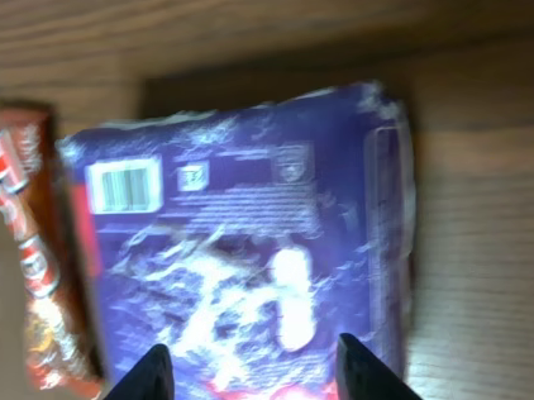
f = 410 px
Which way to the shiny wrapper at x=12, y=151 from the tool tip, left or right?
left
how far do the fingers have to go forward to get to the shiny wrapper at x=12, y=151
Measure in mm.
139
